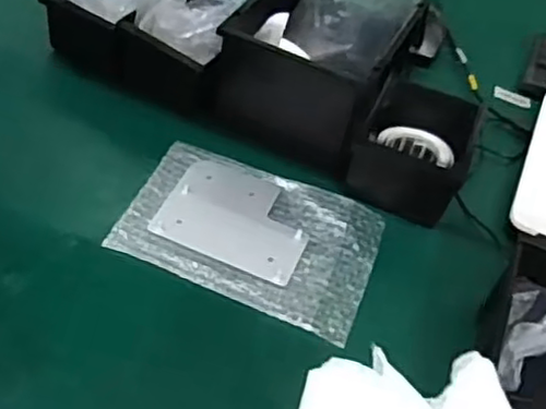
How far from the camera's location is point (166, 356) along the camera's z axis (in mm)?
559

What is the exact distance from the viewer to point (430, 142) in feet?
2.320

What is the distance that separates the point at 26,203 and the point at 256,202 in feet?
0.697

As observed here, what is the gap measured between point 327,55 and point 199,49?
0.131 meters

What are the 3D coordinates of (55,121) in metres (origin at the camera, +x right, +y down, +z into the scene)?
(-0.220, -0.083, 0.708)

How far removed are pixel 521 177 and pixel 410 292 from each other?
0.200 meters

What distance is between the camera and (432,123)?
0.726 metres

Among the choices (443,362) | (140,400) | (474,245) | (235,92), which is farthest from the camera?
(235,92)

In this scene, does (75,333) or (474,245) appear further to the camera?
(474,245)

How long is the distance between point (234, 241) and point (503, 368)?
24.5 centimetres

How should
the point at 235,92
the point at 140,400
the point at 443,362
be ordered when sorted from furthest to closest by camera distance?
the point at 235,92 → the point at 443,362 → the point at 140,400

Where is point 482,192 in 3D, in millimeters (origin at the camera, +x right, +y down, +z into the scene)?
(205, -11, 737)

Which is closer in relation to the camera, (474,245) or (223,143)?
(474,245)

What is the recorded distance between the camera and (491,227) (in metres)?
0.701

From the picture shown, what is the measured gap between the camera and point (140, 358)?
1.815 feet

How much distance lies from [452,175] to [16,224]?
40.2 centimetres

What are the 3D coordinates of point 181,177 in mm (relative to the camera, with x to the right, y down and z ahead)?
(-89, -26, 688)

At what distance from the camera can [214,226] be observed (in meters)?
0.654

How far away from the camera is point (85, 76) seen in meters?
0.767

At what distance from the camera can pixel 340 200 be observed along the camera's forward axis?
69.6cm

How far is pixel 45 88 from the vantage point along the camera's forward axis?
2.450 ft

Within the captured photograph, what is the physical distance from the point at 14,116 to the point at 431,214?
42.2 cm

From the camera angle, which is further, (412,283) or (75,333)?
(412,283)
